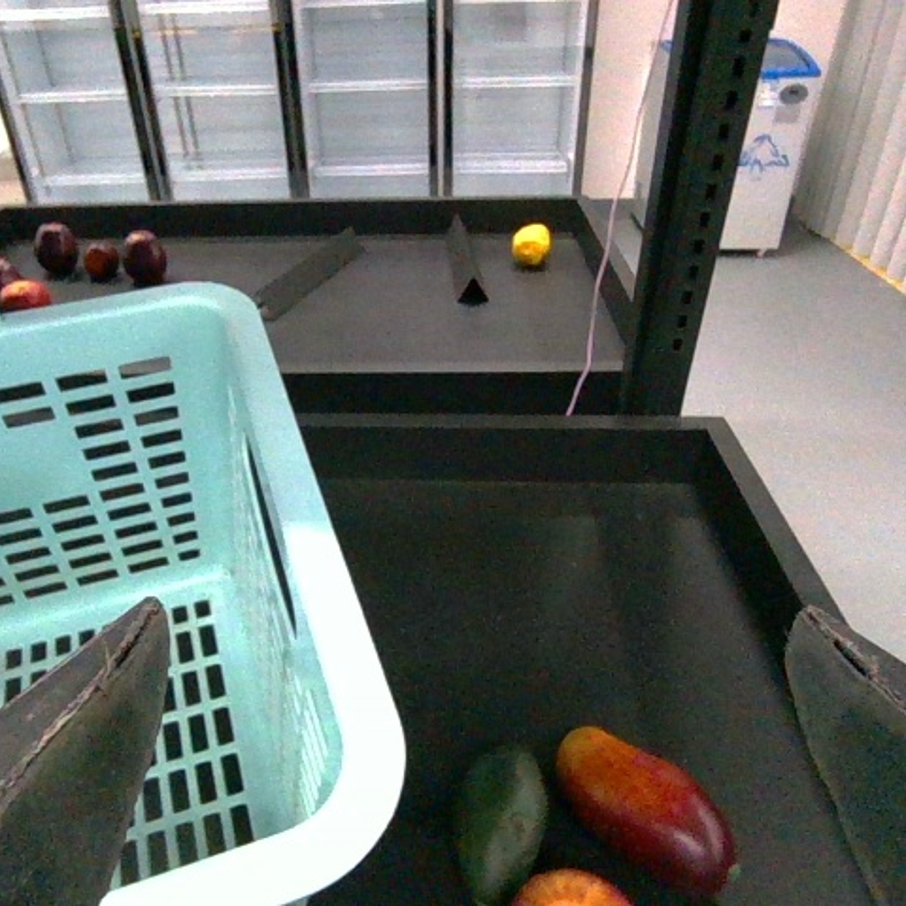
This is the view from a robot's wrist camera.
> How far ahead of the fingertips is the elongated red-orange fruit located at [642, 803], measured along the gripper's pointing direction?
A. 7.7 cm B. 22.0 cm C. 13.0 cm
B
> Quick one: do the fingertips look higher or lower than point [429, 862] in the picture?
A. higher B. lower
A
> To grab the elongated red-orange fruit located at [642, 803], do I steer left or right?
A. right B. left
A
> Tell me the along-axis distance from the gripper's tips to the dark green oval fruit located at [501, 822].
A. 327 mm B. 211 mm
B
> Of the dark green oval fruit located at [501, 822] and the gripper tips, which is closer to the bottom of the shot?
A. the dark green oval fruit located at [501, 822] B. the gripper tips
A
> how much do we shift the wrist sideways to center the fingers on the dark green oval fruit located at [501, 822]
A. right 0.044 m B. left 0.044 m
A
